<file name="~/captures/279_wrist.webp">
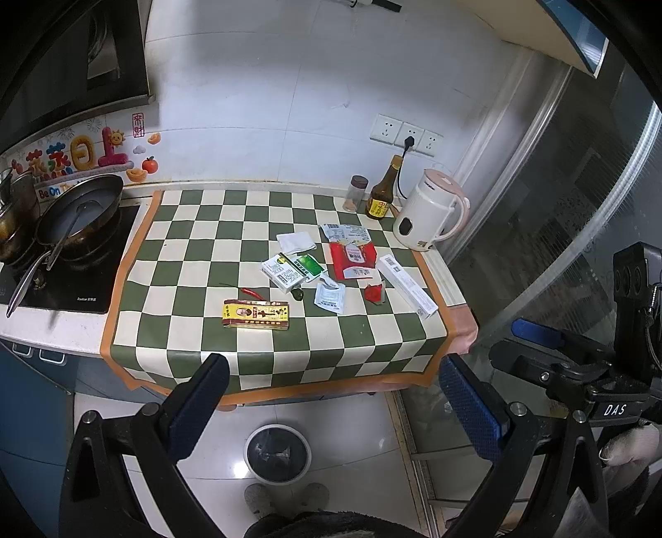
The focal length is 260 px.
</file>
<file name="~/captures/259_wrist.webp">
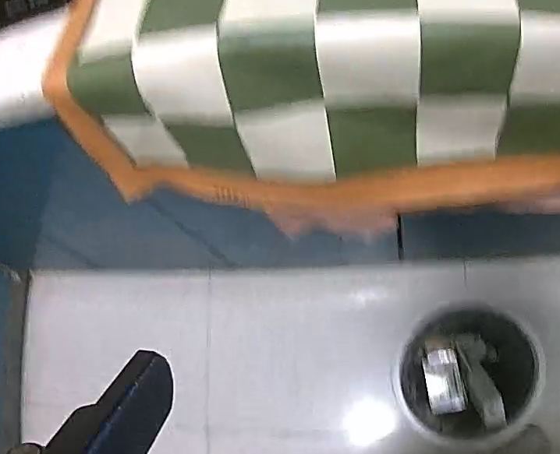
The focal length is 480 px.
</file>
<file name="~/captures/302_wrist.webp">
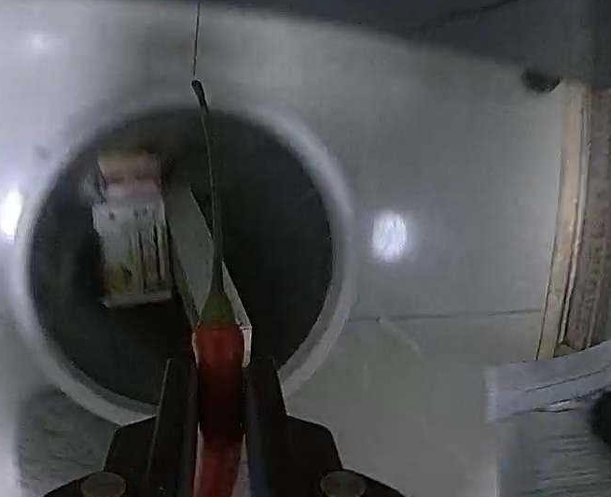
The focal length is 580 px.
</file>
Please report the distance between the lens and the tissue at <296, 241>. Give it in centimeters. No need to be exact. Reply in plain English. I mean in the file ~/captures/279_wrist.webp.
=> The z-distance from the camera to the tissue at <296, 241> is 55 centimeters.
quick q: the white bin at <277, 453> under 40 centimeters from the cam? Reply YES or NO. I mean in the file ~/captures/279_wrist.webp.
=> NO
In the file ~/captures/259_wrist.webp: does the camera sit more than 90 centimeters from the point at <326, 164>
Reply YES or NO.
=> NO
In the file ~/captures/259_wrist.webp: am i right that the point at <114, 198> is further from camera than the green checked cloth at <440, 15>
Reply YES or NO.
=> YES
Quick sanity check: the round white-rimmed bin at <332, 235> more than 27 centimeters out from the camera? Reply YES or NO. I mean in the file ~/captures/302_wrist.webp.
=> YES
